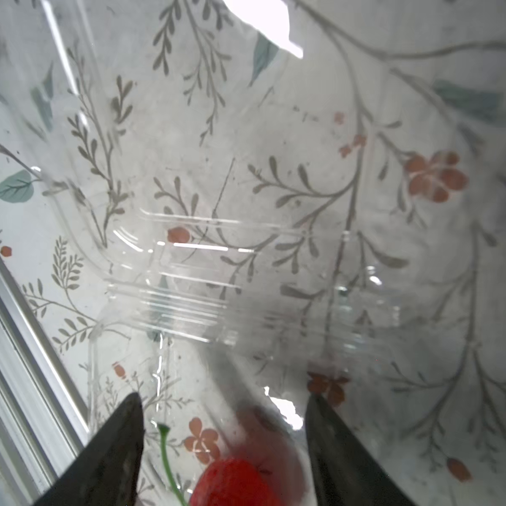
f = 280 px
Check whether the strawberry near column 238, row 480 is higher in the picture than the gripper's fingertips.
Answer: no
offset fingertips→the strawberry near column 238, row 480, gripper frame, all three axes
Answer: right: 0.4 centimeters, down: 3.6 centimeters and back: 0.2 centimeters
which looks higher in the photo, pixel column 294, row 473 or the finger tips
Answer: the finger tips
